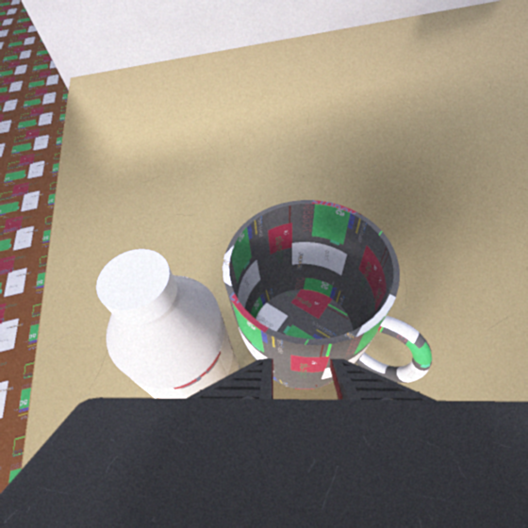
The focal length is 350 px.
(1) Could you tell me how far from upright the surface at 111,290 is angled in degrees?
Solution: 90
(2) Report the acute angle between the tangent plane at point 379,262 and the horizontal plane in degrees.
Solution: 89
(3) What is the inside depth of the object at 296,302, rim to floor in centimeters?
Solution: 9.6
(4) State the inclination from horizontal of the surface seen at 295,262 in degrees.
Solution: 86
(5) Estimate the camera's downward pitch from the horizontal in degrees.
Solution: 55
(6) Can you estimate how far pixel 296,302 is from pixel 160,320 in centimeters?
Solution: 15.3
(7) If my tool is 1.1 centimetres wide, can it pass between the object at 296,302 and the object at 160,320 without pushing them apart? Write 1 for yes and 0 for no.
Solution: 0
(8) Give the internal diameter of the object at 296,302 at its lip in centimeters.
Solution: 9.0
